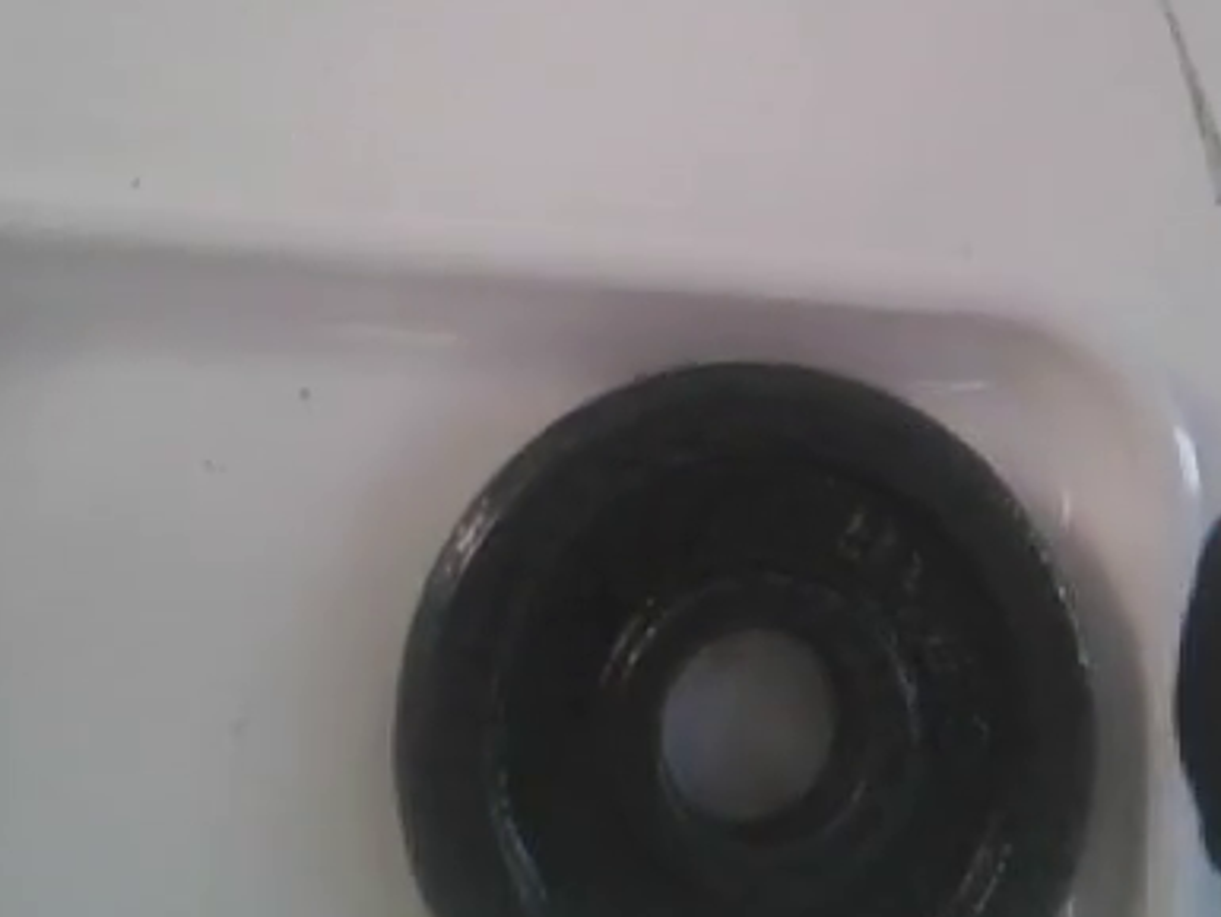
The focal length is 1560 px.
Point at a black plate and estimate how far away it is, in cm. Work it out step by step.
Position in the image: (537, 775)
Edge pixels: (398, 720), (1089, 720)
Size in pixels = 1089 - 398 = 691 px
True size ≈ 9.4 cm
Depth = focal length * true size / size in pixels = 1560 * 9.4 / 691 = 21.2 cm
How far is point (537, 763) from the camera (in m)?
0.203
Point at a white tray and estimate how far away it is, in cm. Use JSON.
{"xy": [378, 264], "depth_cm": 22.2}
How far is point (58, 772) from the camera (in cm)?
21.1
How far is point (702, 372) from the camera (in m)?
0.217
